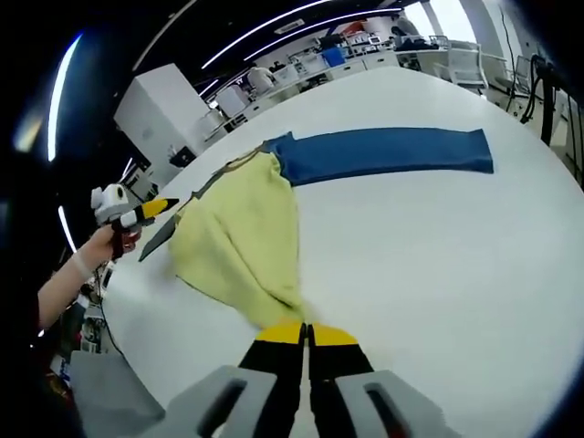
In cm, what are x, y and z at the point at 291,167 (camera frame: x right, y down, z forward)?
(-1.7, -9.9, 27.9)

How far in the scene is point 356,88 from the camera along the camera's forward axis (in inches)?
18.33

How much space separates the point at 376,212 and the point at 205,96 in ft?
22.25

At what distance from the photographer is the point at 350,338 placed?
0.09 m

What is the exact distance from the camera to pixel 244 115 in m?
2.07

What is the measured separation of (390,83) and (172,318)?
72.6 centimetres

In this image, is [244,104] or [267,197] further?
[244,104]

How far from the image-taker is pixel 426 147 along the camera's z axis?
0.573 ft

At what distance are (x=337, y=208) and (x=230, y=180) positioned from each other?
0.959 feet

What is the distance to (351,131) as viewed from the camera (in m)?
0.27

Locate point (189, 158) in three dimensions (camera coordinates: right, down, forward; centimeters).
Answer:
(-166.2, -109.5, 231.2)

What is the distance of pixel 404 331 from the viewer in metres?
0.09

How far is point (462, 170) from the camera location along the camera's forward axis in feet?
0.44

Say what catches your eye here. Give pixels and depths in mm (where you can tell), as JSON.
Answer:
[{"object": "blue sleeve", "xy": [383, 154], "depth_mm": 201}, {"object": "chair", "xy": [466, 65]}, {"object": "white table", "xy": [439, 275], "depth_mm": 103}]

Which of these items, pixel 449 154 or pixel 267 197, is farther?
pixel 267 197

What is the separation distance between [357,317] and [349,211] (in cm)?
9.8

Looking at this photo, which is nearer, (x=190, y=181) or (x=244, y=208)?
(x=244, y=208)

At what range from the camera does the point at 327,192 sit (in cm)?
20.8
